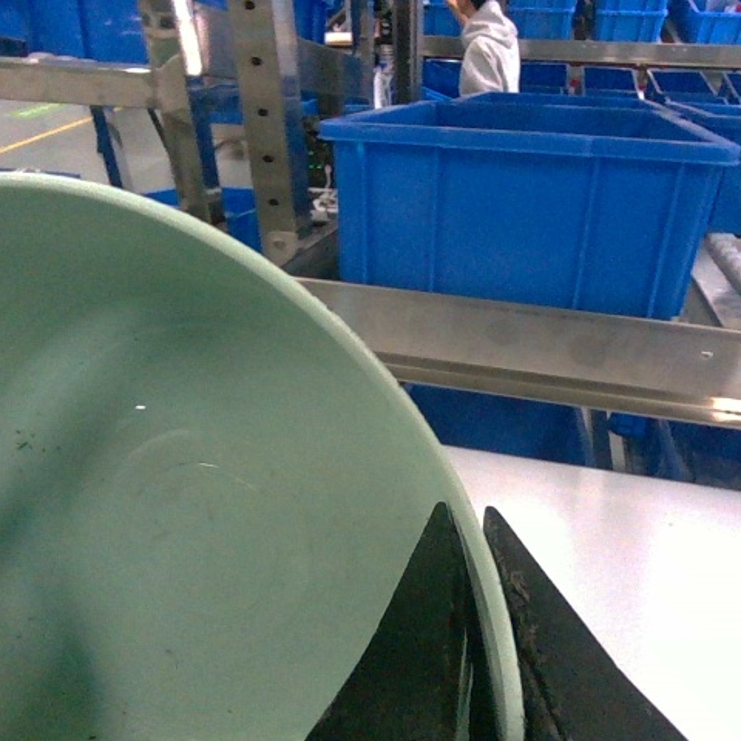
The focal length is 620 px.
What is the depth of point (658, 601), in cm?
56.1
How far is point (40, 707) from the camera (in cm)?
11.6
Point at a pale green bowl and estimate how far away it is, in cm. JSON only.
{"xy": [138, 480], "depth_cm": 11.7}
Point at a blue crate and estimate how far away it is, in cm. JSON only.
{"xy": [522, 192], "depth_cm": 55.3}
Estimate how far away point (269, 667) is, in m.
0.114
